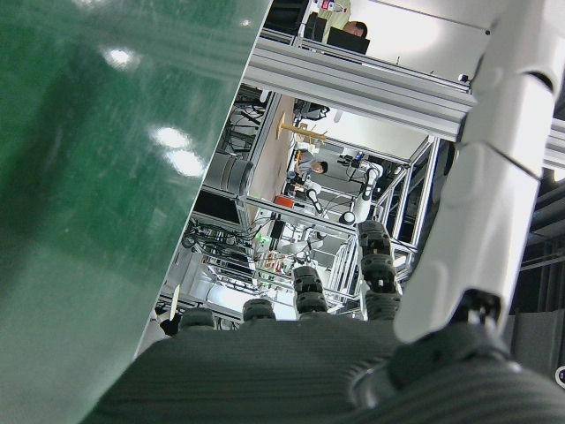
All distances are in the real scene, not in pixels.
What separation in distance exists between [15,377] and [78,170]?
0.075 meters

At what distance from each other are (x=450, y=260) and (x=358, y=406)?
5.1 centimetres

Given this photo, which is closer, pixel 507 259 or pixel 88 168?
pixel 507 259

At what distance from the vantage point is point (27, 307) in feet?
0.446

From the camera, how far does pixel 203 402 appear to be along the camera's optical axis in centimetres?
12.8

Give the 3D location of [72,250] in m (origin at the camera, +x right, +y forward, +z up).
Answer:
(-0.079, 0.154, -0.013)

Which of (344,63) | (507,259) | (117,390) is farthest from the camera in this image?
(344,63)

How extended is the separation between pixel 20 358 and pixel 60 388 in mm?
42

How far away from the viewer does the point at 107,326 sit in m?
0.204

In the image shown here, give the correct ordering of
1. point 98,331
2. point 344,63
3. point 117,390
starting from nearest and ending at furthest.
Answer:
point 117,390 < point 98,331 < point 344,63

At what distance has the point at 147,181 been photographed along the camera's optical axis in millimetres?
202

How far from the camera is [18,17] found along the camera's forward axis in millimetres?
98

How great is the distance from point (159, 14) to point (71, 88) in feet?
0.194

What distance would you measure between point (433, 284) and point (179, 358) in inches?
3.65

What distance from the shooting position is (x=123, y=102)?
6.15 inches

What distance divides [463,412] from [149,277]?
187 millimetres

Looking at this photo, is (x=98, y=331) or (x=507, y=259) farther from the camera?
(x=98, y=331)

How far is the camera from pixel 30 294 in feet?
0.444

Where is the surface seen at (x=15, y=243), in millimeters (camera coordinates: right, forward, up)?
(-80, 121, -8)

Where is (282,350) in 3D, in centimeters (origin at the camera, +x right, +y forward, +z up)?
(-0.1, 15.3, -5.1)

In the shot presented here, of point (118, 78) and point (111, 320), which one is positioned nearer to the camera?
point (118, 78)

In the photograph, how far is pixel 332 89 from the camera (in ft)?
1.773

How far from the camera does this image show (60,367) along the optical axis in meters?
0.169
